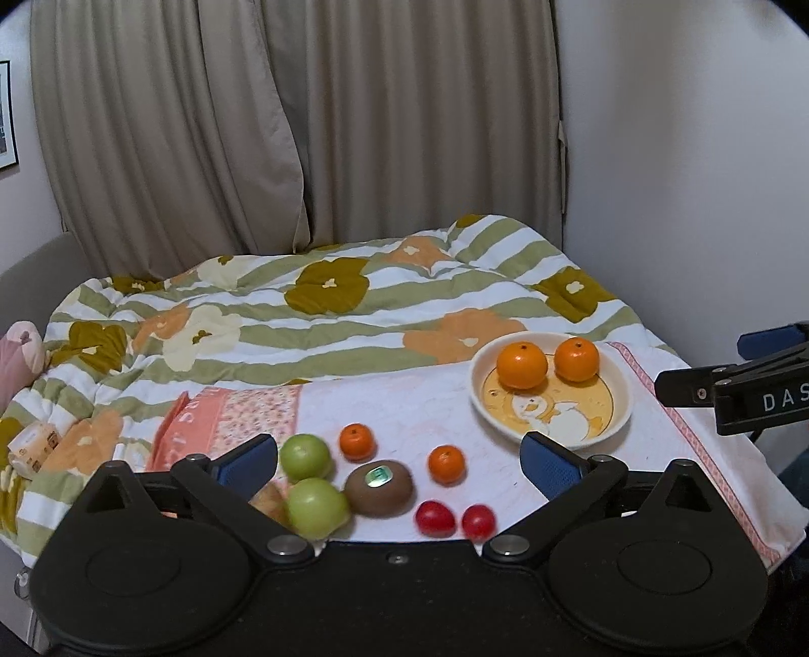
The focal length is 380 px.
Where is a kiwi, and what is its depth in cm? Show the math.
Location: (379, 486)
Endpoints: (344, 488), (414, 488)
Size in pixels = 414 − 344 = 70 px
Real size ≈ 6.4 cm
Distance = focal length × real size ÷ size in pixels = 380 × 6.4 ÷ 70 = 34.7 cm
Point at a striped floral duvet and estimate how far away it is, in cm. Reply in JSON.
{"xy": [329, 303], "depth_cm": 102.5}
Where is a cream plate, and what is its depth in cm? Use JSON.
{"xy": [622, 412], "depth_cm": 35.8}
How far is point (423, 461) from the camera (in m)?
0.378
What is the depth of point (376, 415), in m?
0.438
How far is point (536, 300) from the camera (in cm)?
91.3
